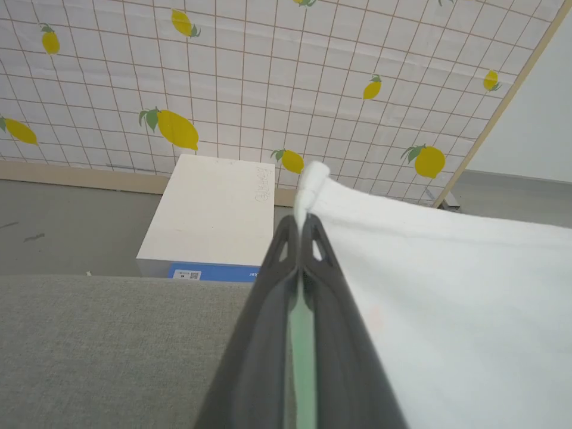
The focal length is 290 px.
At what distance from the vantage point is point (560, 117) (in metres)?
0.806

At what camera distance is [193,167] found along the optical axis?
656 mm

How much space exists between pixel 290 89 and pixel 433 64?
27.9 centimetres

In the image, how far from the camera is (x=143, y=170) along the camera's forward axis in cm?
70.6

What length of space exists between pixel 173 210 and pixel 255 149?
230 millimetres

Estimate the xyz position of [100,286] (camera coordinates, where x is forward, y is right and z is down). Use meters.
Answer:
(0.226, -0.142, 0.055)

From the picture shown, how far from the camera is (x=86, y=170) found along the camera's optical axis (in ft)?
2.296

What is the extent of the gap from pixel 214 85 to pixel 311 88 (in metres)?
0.190

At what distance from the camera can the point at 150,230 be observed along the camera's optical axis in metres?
0.528

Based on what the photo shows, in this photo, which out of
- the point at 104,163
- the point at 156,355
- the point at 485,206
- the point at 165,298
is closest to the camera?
the point at 156,355

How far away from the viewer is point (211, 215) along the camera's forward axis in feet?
1.859

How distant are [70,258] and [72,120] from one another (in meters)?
0.291

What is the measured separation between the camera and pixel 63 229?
0.662 metres

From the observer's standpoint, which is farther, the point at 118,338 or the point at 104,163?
the point at 104,163

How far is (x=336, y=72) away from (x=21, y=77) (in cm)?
60.2

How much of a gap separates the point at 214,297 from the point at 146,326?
0.050 metres

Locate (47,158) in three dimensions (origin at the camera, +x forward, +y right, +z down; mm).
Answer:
(673, -557, -132)

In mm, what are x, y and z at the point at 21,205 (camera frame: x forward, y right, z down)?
(691, -635, -20)

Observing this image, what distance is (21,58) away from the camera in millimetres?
509

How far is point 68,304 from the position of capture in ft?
0.691

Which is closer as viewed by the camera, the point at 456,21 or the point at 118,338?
the point at 118,338

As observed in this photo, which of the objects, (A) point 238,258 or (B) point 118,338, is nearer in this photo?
(B) point 118,338

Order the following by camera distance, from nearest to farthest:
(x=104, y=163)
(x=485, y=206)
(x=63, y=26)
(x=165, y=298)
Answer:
(x=165, y=298), (x=63, y=26), (x=104, y=163), (x=485, y=206)
